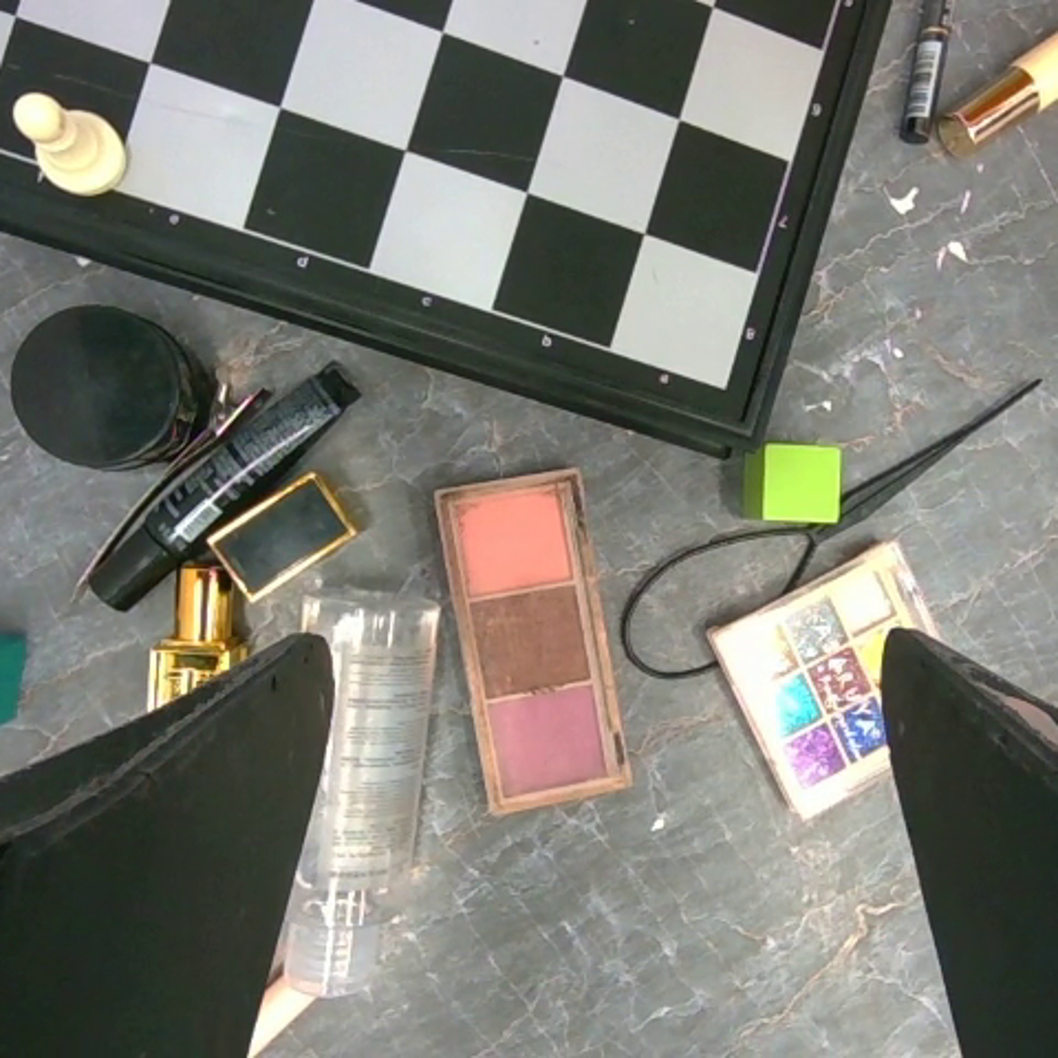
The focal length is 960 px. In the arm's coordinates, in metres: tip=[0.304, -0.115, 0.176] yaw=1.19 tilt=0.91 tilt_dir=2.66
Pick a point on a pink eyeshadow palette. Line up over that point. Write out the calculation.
Pink eyeshadow palette: pixel (532, 640)
Spot straight below the gripper: (545, 599)
Offset right in the image ≈ -0.004 m
Offset up in the image ≈ -0.014 m
Image right, in the arm's axes = (cos(yaw), sin(yaw)) = (cos(1.19), sin(1.19)) = (0.372, 0.928)
Image up, in the arm's axes = (-sin(yaw), cos(yaw)) = (-0.928, 0.372)
Move = offset right × image right + offset up × image up = -0.004 × (0.372, 0.928) + (-0.014) × (-0.928, 0.372) = (0.012, -0.009) m
Target = tip + move = (0.304, -0.115) + (0.012, -0.009) = (0.316, -0.124) m
Length of the move = √(0.012² + (-0.009)²) = 0.015 m
Lined up before the move (within 0.02 m)? 0.015 < 0.02, so yes
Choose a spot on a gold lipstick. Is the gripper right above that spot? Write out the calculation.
Gold lipstick: pixel (192, 629)
Spot straight below the gripper: (545, 599)
Offset right in the image ≈ -0.106 m
Offset up in the image ≈ -0.008 m
Image right, in the arm's axes = (cos(yaw), sin(yaw)) = (cos(1.19), sin(1.19)) = (0.372, 0.928)
Image up, in the arm's axes = (-sin(yaw), cos(yaw)) = (-0.928, 0.372)
Move = offset right × image right + offset up × image up = -0.106 × (0.372, 0.928) + (-0.008) × (-0.928, 0.372) = (-0.032, -0.101) m
Target = tip + move = (0.304, -0.115) + (-0.032, -0.101) = (0.272, -0.216) m
Length of the move = √((-0.032)² + (-0.101)²) = 0.106 m
Lined up (within 0.02 m)? 0.106 ≥ 0.02, so no
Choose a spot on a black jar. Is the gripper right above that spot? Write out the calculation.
Black jar: pixel (109, 386)
Spot straight below the gripper: (545, 599)
Offset right in the image ≈ -0.121 m
Offset up in the image ≈ 0.061 m
Image right, in the arm's axes = (cos(yaw), sin(yaw)) = (cos(1.19), sin(1.19)) = (0.372, 0.928)
Image up, in the arm's axes = (-sin(yaw), cos(yaw)) = (-0.928, 0.372)
Move = offset right × image right + offset up × image up = -0.121 × (0.372, 0.928) + 0.061 × (-0.928, 0.372) = (-0.102, -0.090) m
Target = tip + move = (0.304, -0.115) + (-0.102, -0.090) = (0.202, -0.205) m
Length of the move = √((-0.102)² + (-0.090)²) = 0.136 m
Lined up (within 0.02 m)? 0.136 ≥ 0.02, so no
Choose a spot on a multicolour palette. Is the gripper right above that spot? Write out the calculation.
Multicolour palette: pixel (823, 675)
Spot straight below the gripper: (545, 599)
Offset right in the image ≈ 0.093 m
Offset up in the image ≈ -0.027 m
Image right, in the arm's axes = (cos(yaw), sin(yaw)) = (cos(1.19), sin(1.19)) = (0.372, 0.928)
Image up, in the arm's axes = (-sin(yaw), cos(yaw)) = (-0.928, 0.372)
Move = offset right × image right + offset up × image up = 0.093 × (0.372, 0.928) + (-0.027) × (-0.928, 0.372) = (0.060, 0.076) m
Target = tip + move = (0.304, -0.115) + (0.060, 0.076) = (0.364, -0.039) m
Length of the move = √(0.060² + 0.076²) = 0.097 m
Lined up (within 0.02 m)? 0.097 ≥ 0.02, so no
